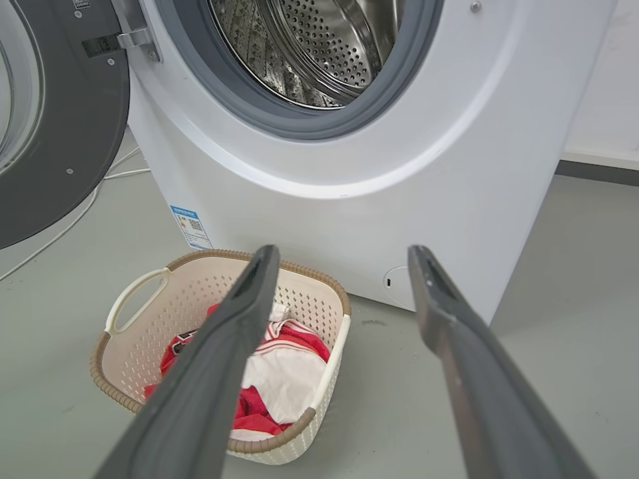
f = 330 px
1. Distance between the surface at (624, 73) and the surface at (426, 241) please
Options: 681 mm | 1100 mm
681 mm
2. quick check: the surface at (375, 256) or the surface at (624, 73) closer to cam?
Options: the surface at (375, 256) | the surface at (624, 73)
the surface at (375, 256)
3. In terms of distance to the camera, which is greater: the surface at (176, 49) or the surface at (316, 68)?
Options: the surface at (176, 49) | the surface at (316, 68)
the surface at (316, 68)
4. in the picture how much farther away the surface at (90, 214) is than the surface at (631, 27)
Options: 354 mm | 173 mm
354 mm
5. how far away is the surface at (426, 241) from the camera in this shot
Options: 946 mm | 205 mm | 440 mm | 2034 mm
440 mm
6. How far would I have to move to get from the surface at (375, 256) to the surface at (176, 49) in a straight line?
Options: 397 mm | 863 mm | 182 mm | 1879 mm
397 mm
